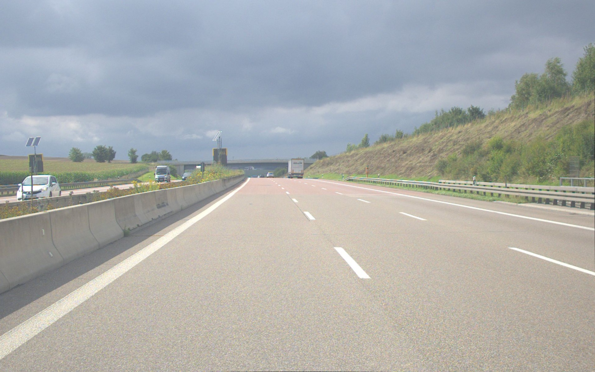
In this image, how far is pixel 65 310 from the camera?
11.3 metres

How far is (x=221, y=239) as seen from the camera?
2305 cm

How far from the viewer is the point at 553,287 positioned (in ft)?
46.6

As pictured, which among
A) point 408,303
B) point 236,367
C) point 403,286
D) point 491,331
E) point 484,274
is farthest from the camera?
point 484,274

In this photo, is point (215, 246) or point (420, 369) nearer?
point (420, 369)

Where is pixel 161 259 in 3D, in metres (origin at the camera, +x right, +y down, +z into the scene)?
(-2.25, 1.29, 17.85)

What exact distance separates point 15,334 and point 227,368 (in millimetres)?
2469

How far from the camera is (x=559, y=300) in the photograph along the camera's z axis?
12.8m

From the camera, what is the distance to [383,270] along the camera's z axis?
650 inches

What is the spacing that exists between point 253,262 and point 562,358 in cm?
917

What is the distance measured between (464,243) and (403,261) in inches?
200

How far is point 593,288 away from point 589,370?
6203 millimetres

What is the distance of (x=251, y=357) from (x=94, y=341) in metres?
1.57

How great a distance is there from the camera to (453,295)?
43.6 ft

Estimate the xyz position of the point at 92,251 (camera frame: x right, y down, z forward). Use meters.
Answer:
(-3.52, 1.19, 18.44)

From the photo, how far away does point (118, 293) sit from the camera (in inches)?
507

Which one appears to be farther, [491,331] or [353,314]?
[353,314]

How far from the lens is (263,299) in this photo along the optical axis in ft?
41.4

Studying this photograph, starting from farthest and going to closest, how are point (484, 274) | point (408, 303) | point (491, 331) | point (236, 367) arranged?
point (484, 274), point (408, 303), point (491, 331), point (236, 367)

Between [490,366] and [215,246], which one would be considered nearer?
[490,366]

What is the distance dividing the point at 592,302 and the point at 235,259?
716 cm

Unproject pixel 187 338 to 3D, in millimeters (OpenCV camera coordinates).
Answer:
(-976, 1405, 9640)

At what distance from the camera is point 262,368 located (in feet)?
27.1
